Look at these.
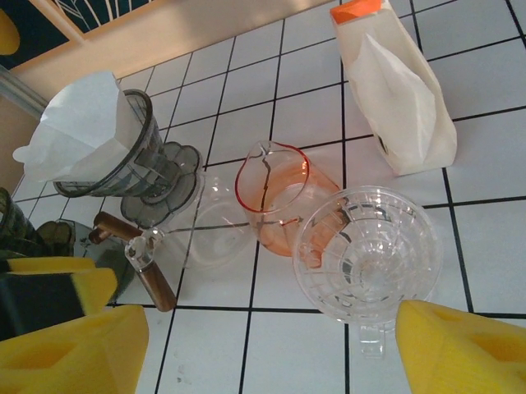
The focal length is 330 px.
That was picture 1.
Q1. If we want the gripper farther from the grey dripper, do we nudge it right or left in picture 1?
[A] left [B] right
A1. B

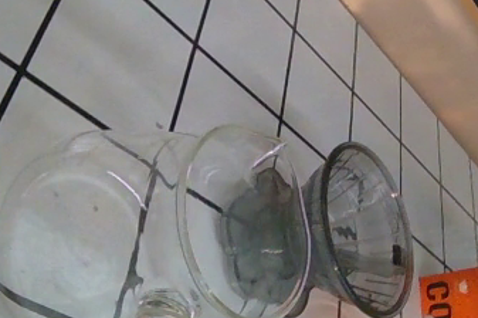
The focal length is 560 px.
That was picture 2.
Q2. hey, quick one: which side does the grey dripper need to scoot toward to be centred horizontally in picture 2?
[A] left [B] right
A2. A

